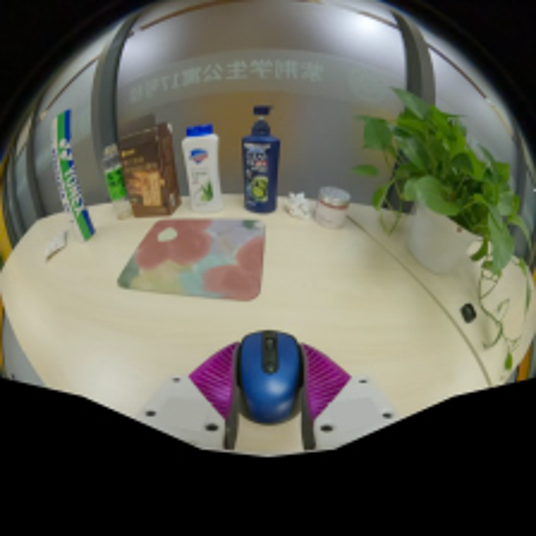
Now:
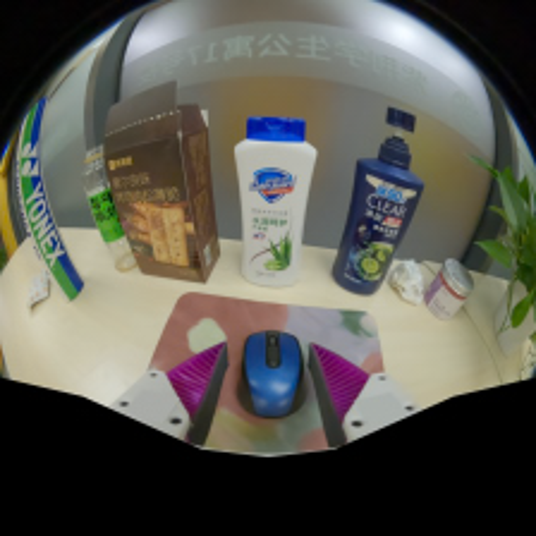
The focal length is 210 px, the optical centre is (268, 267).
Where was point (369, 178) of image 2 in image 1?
[246, 144]
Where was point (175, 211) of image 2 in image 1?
[155, 174]
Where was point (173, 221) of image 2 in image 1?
[154, 179]
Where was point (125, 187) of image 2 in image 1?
[130, 165]
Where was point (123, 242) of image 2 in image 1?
[124, 201]
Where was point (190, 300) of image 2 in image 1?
[161, 223]
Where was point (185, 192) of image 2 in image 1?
[160, 165]
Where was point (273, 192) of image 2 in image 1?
[199, 159]
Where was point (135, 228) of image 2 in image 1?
[133, 187]
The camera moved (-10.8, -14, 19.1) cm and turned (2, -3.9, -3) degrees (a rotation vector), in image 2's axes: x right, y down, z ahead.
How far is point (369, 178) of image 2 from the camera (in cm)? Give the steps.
Match in image 1: (246, 144)
Lens distortion: too large to triangulate
Depth ≈ 17.7 cm
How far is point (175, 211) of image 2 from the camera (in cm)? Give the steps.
Match in image 1: (155, 174)
Lens distortion: too large to triangulate
Depth ≈ 20.8 cm
